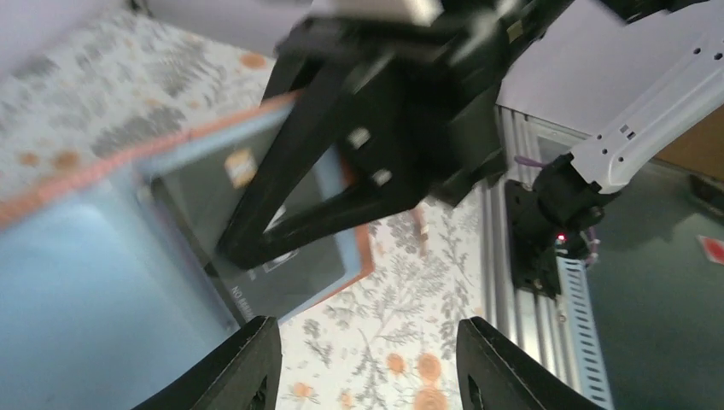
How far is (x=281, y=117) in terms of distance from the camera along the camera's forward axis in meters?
0.129

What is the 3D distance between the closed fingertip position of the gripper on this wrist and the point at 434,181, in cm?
6.9

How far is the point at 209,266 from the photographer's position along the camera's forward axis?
134mm

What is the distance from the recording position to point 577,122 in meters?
0.761

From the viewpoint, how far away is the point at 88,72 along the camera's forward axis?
54.6 centimetres

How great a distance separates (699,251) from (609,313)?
0.281 metres

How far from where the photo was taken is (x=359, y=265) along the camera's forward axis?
181 mm

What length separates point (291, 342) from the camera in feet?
1.290

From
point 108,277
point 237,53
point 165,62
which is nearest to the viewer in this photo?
point 108,277

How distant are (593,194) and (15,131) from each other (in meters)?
0.713

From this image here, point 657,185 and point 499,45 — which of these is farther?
point 657,185

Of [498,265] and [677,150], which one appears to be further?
[677,150]

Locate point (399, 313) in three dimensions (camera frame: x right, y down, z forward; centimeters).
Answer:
(4.4, 13.2, 44.3)

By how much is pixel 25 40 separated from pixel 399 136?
66.5cm

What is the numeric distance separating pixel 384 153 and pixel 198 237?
7.2cm

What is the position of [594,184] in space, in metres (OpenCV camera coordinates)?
(0.271, -0.023, 0.430)

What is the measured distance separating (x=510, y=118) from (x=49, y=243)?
768mm

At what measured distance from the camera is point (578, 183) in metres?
0.443

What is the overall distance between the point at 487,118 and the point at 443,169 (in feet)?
0.083

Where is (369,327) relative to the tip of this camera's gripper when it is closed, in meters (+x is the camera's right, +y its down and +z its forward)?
(0.005, 0.107, 0.329)

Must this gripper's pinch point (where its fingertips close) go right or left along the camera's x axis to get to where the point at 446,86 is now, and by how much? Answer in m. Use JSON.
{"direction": "right", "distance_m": 0.024}

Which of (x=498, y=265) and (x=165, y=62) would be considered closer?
(x=498, y=265)

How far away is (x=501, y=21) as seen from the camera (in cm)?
13.5

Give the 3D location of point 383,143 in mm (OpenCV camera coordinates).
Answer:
(7, -21, 132)

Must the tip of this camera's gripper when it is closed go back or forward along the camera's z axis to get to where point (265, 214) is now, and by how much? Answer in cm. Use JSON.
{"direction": "forward", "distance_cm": 3.6}

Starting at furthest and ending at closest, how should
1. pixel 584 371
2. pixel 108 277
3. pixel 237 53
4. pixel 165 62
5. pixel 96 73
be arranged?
pixel 237 53 > pixel 165 62 > pixel 96 73 > pixel 584 371 > pixel 108 277

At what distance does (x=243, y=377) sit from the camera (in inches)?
2.73
